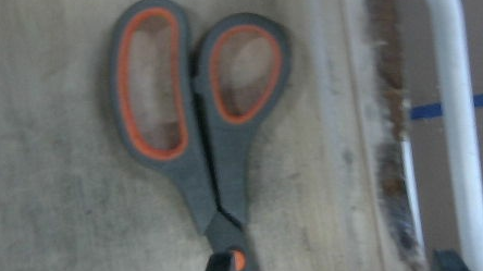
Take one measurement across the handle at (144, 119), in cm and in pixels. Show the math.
True span ≈ 3.4 cm
Edge pixels: (117, 124), (194, 112)
Apparent span = √((194 − 117)² + (124 − 112)²) = 78 px
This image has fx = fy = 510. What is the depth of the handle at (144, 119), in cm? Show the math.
Depth = focal length × true span ÷ apparent span = 510 × 3.4 ÷ 78 = 22.2 cm
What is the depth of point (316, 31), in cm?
20.9
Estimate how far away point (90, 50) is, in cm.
21.7
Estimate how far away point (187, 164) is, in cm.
21.9
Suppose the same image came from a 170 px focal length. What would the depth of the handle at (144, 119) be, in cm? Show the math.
Depth = focal length × true span ÷ apparent span = 170 × 3.4 ÷ 78 = 7.4 cm
